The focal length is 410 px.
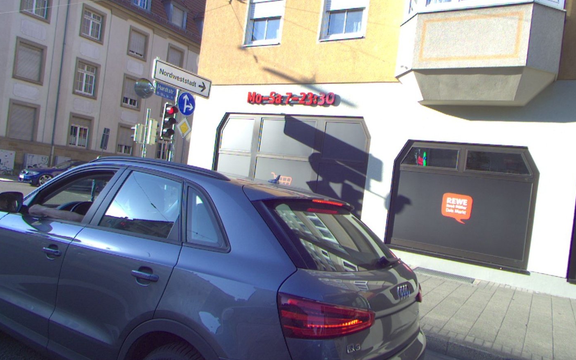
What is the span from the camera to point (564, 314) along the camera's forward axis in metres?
6.21

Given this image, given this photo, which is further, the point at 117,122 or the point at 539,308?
the point at 117,122

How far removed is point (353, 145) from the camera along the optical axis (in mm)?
10073

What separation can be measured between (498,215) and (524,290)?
58.4 inches

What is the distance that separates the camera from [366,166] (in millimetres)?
9851

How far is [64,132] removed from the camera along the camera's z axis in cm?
2604

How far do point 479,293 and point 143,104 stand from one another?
92.6 ft

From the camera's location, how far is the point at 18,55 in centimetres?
2389

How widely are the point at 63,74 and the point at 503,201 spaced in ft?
85.7

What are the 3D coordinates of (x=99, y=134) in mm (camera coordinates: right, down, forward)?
(-12574, -2948, 27874)

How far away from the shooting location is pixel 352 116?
10062 millimetres

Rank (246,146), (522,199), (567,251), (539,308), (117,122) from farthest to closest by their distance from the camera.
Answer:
1. (117,122)
2. (246,146)
3. (522,199)
4. (567,251)
5. (539,308)

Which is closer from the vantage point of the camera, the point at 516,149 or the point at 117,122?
the point at 516,149

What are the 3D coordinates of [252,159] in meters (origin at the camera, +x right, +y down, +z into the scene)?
(-0.99, -0.58, 11.68)

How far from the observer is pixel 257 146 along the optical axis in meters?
11.6

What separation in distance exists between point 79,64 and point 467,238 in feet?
86.2

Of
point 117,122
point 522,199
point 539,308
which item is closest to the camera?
point 539,308

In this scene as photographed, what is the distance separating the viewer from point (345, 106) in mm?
10194

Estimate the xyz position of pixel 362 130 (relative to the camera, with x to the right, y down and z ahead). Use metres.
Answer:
(1.85, -1.18, 9.96)

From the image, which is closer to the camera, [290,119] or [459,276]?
[459,276]

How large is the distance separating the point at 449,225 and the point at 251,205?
7.63 meters

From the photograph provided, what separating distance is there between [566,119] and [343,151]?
15.6 ft

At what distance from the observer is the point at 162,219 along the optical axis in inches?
119
